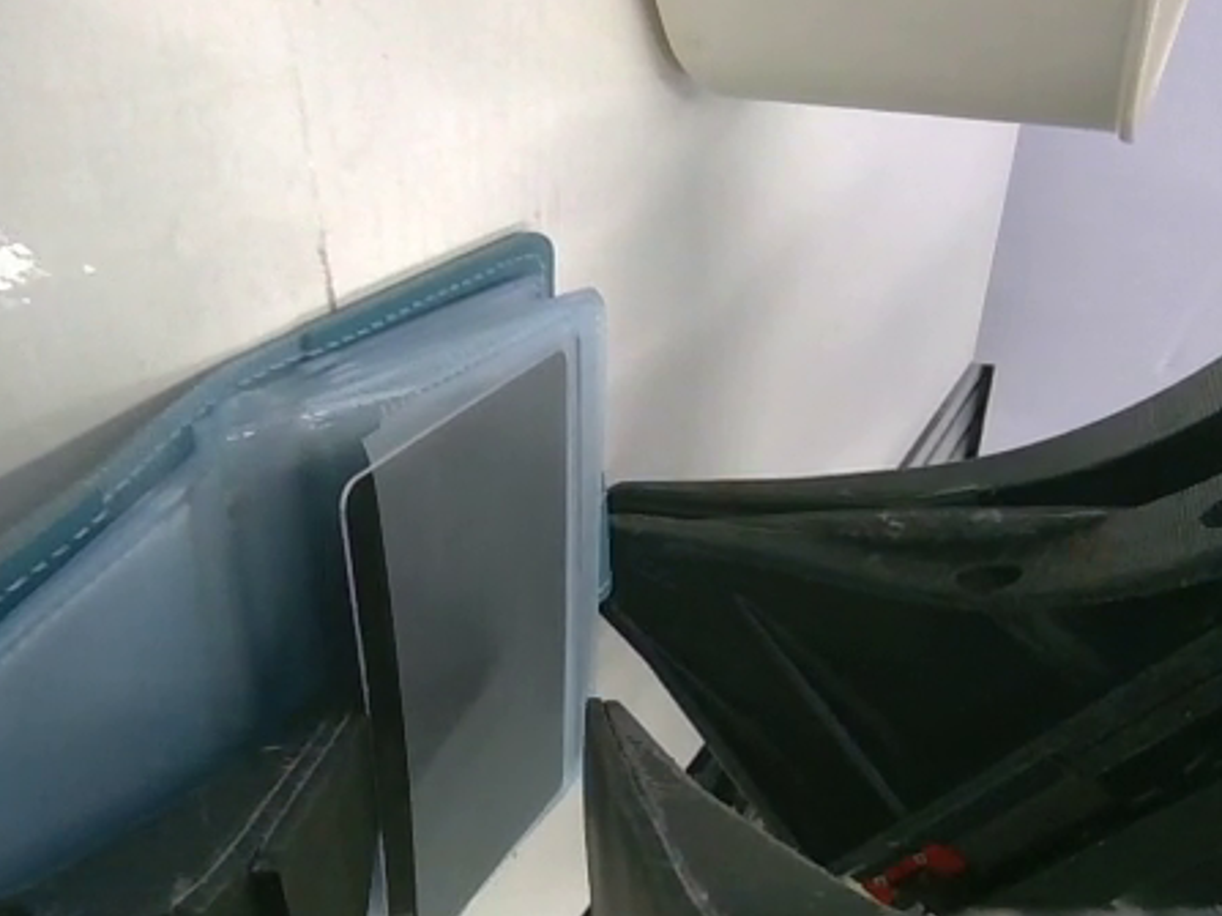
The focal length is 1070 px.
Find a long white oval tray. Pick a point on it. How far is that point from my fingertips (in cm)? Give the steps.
Where the fingertips would meet: at (479, 709), depth ≈ 15.0 cm
Long white oval tray: at (911, 23), depth ≈ 16.1 cm
Ahead = object depth - fingertip depth = 16.1 - 15.0 = 1.1 cm
Right of the fingertips ≈ 6.5 cm
Down from the fingertips ≈ -10.3 cm
Total distance = √(ahead² + right² + down²) = √(1.1² + 6.5² + (-10.3)²) = 12.2 cm
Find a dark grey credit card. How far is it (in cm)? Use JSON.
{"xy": [474, 583], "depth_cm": 15.3}
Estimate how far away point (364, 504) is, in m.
0.126
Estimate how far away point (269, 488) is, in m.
0.121
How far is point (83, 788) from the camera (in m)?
0.108
